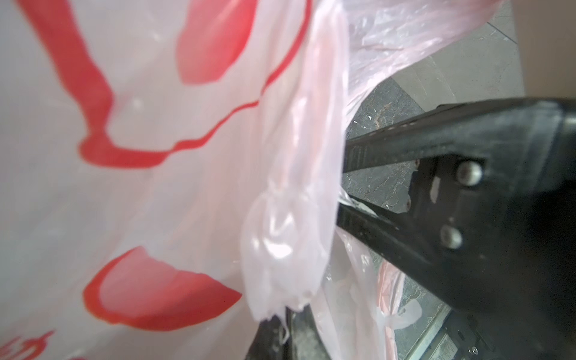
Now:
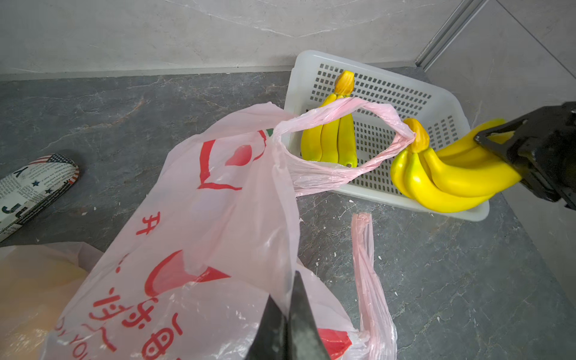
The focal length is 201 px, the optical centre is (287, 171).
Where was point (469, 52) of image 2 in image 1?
out of view
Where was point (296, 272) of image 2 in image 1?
moved
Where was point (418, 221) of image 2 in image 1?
[352, 135]
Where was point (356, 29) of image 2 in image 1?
out of view
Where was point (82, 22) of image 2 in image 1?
out of view
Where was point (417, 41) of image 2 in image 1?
out of view
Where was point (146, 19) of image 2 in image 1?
out of view
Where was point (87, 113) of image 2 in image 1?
out of view
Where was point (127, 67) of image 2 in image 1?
out of view
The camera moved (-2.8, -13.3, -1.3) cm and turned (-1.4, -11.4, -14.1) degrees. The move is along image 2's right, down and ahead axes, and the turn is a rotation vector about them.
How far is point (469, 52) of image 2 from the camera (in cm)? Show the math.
Match in image 1: out of view, so can't triangulate
Depth: about 56.5 cm
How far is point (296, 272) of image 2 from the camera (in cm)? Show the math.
Match in image 1: it moved, so can't triangulate
Depth: about 8.8 cm
